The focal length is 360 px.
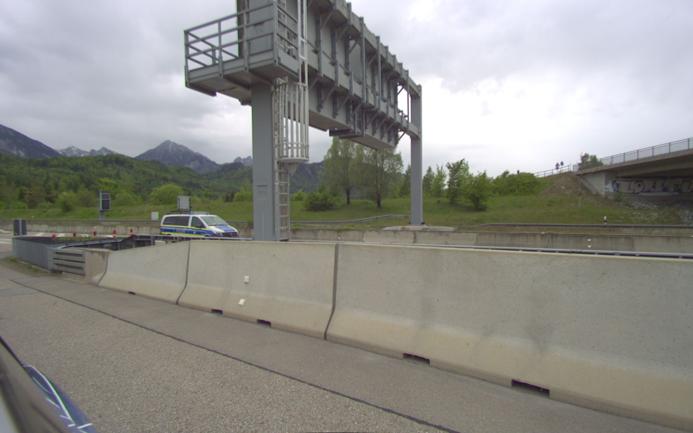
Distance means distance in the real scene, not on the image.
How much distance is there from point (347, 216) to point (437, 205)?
1377cm

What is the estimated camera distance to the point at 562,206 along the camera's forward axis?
4875 centimetres

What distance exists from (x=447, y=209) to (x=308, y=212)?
2104 cm

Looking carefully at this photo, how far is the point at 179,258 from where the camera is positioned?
684 centimetres

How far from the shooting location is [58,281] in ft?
31.9

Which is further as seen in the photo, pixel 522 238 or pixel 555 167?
pixel 555 167

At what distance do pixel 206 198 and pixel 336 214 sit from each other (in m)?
28.0

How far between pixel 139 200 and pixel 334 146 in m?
49.5

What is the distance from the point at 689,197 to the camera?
46378 millimetres

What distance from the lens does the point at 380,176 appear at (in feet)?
160

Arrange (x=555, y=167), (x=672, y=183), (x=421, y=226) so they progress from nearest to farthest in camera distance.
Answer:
(x=421, y=226) → (x=672, y=183) → (x=555, y=167)

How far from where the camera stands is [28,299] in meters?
7.32

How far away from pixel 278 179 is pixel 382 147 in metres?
11.6

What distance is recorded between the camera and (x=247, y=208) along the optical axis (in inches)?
2570

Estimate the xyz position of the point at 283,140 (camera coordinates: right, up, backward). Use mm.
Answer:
(-1470, 1858, -9177)

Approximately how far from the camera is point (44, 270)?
495 inches

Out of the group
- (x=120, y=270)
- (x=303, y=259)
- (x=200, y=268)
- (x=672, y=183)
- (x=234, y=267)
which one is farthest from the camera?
(x=672, y=183)

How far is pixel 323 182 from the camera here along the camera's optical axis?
57694mm

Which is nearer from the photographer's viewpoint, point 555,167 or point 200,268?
point 200,268

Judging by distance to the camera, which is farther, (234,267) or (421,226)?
(421,226)

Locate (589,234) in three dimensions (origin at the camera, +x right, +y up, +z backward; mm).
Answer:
(12396, -936, -17971)

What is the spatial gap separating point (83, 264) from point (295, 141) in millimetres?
6622

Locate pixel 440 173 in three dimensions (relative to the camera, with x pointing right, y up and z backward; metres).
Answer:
(17.17, 7.02, -61.99)
